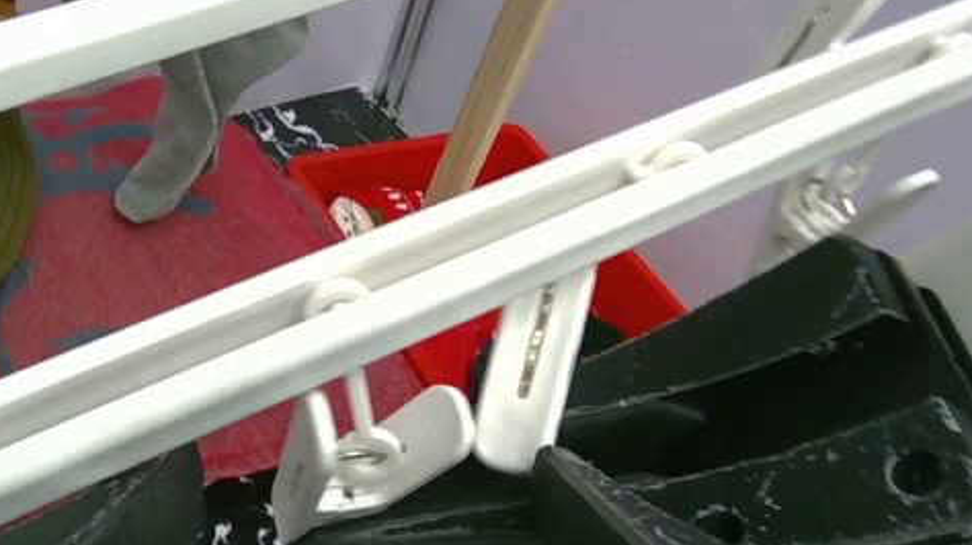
How far are the pincers' tips from the white clip at (378, 457)? Answer: 0.7 cm
